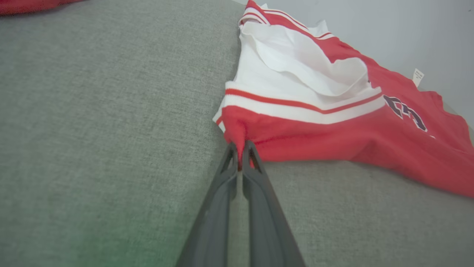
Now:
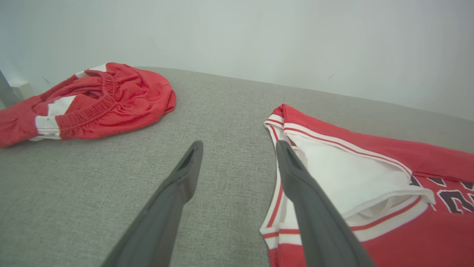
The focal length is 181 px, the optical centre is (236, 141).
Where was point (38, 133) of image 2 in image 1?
out of view
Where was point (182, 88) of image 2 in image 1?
out of view
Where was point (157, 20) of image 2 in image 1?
out of view
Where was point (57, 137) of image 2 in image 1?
out of view
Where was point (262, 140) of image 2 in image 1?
[226, 67]
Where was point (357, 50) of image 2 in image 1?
out of view
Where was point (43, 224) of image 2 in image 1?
out of view
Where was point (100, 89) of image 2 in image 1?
out of view
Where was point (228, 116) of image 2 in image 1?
[180, 25]
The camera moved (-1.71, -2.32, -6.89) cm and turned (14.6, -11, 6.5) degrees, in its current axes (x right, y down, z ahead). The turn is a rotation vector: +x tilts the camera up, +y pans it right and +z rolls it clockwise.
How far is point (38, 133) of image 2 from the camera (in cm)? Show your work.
Same point in image 1: out of view, so can't triangulate
Estimated depth ≈ 19.0 cm
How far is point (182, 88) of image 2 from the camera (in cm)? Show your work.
Same point in image 1: out of view, so can't triangulate
Estimated depth ≈ 34.6 cm
